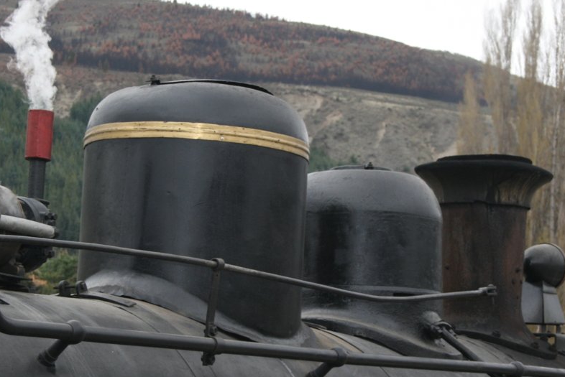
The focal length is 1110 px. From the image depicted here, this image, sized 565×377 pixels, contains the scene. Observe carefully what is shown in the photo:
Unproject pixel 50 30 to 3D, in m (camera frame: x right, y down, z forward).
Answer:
(-13.67, -9.33, 65.81)

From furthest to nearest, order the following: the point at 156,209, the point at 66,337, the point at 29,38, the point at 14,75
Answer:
the point at 14,75, the point at 29,38, the point at 156,209, the point at 66,337

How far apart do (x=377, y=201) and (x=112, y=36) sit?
200 feet

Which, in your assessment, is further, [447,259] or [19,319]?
[447,259]

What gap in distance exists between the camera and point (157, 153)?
4.79 m

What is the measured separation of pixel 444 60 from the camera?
74.8 meters

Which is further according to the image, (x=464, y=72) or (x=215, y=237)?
(x=464, y=72)

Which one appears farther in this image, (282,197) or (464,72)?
(464,72)

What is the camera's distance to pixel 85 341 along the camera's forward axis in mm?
3451

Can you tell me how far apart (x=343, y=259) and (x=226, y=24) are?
2425 inches

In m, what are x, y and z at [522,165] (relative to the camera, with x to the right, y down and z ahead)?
(1.49, -0.14, 6.93)

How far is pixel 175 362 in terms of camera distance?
13.1 ft

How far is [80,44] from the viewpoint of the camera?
63926mm

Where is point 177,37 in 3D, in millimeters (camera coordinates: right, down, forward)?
(-6040, -8656, 64024)

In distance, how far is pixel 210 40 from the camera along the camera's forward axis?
213 ft

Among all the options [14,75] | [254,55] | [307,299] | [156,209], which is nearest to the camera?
[156,209]

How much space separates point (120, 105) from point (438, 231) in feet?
7.03

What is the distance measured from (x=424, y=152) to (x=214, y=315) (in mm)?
60611

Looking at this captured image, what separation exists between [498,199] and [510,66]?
31649mm

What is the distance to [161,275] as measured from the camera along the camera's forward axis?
4714 mm

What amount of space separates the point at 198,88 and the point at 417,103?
2596 inches

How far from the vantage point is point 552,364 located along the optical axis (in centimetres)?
674

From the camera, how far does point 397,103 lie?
6840 centimetres
